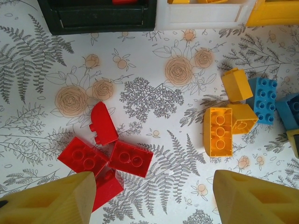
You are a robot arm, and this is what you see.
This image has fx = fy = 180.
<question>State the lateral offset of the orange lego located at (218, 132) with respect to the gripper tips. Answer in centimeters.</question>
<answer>8.6 cm to the right</answer>
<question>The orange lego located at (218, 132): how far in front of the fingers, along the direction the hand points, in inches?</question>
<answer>approximately 5.3 in</answer>
